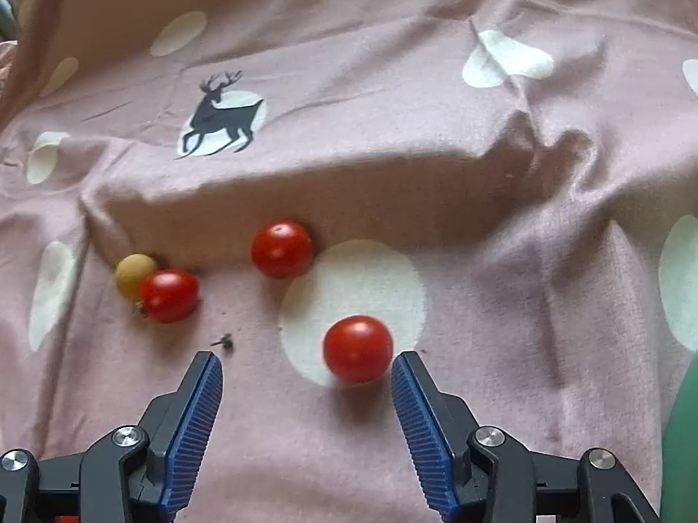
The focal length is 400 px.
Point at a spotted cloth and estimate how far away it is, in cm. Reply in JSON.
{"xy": [497, 49], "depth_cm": 20.2}
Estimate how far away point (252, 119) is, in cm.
26.0
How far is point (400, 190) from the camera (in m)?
0.18
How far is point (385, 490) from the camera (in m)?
0.14
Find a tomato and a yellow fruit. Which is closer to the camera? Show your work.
Tomato: at (357, 345), depth ≈ 15.1 cm
Yellow fruit: at (132, 269), depth ≈ 20.3 cm
Comparison: 15.1 < 20.3
Closer: tomato
